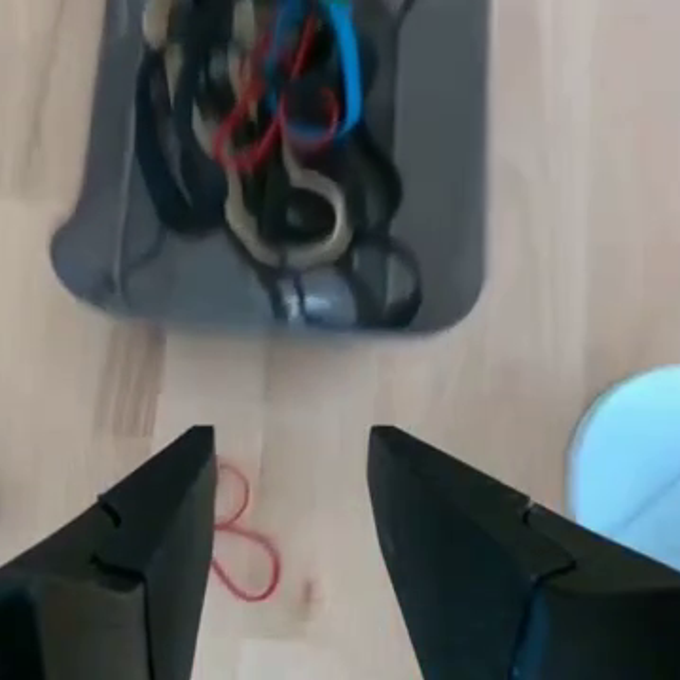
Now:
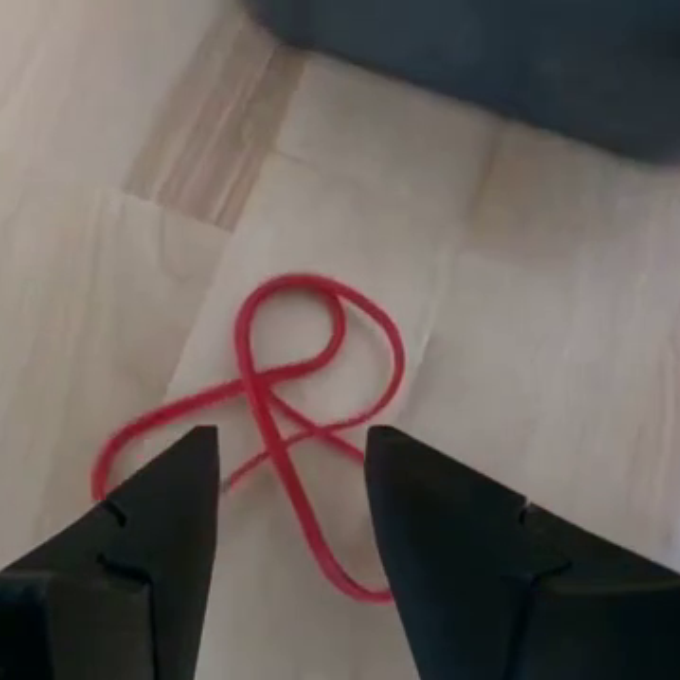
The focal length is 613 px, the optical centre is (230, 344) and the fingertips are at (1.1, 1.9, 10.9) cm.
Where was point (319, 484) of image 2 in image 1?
[222, 550]
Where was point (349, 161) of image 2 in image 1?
[199, 386]
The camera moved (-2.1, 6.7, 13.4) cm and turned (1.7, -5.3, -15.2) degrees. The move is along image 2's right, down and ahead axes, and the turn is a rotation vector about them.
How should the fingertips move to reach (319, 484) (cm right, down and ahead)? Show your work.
In image 1: (222, 550)
Lens distortion: small
Corrected for the turn = (222, 550) rotated by (-1.7, 5.3, 15.2) degrees = (222, 568)
Shift in x = 222 - 319 = -97 px
Pixels from centre = 222 - 230 = -8 px
Depth = (focal length × move right - pixels from centre × move ahead) / shift = (613 × (-2.1) - (-8) × 13.4) / (-97) = (-1287.3 - (-107.2)) / (-97) = -1180.1 / (-97) = 12.2 cm
Right of the camera = (x - centre x) × depth / focal length = (319 - 230) × 12.2 / 613 = 1.8 cm
Down from the camera = (y - centre y) × depth / focal length = (484 - 344) × 12.2 / 613 = 2.8 cm
From the fingertips = (right, down, depth) - fingertips = (1.8, 2.8, 12.2) - (1.1, 1.9, 10.9) = (0.7, 0.9, 1.3) cm
If I closed now, would that point be between the fingertips? maybe
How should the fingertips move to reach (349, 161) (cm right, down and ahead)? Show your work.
In image 1: (199, 386)
Lens distortion: small
Corrected for the turn = (199, 386) rotated by (-1.7, 5.3, 15.2) degrees = (243, 402)
Shift in y = 402 - 161 = 241 px
Pixels from centre = 402 - 344 = 58 px
Depth = (focal length × move down - pixels from centre × move ahead) / shift = (613 × 6.7 - 58 × 13.4) / 241 = (4107.1 - 777.2) / 241 = 3329.9 / 241 = 13.8 cm
Right of the camera = (x - centre x) × depth / focal length = (349 - 230) × 13.8 / 613 = 2.7 cm
Down from the camera = (y - centre y) × depth / focal length = (161 - 344) × 13.8 / 613 = -4.1 cm
From the fingertips = (right, down, depth) - fingertips = (2.7, -4.1, 13.8) - (1.1, 1.9, 10.9) = (1.6, -6.0, 2.9) cm
If I closed now, would that point be between the fingertips? no
